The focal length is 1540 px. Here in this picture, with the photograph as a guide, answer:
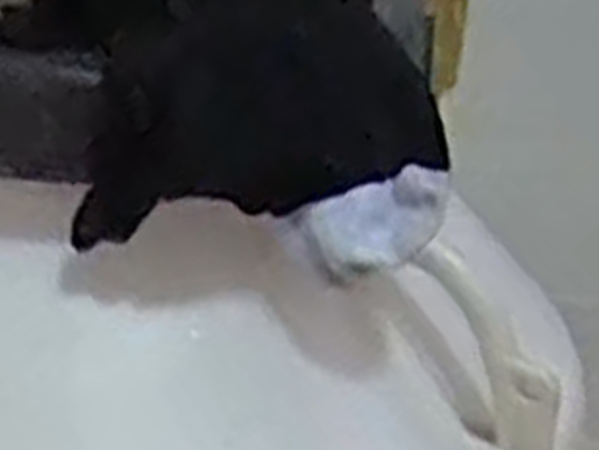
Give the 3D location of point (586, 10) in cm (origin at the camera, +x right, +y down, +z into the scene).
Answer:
(17.9, -13.4, 95.1)

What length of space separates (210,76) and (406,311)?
0.152 metres

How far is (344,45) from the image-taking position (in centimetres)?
57.4

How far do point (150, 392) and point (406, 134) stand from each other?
13.3 cm

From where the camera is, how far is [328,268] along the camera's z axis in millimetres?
565

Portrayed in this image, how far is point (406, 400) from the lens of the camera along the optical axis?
64.0cm

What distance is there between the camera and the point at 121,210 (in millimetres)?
558

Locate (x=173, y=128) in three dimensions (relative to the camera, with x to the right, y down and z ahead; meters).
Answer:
(-0.045, -0.034, 0.552)

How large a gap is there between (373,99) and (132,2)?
98mm

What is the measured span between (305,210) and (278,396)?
0.069 meters

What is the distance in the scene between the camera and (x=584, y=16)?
0.956m

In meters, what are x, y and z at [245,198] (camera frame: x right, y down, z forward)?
(-0.020, -0.010, 0.563)

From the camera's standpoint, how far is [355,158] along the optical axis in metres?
0.573

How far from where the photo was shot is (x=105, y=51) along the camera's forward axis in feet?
1.782

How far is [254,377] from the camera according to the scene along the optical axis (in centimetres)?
57.3

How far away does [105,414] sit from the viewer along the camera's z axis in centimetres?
56.4
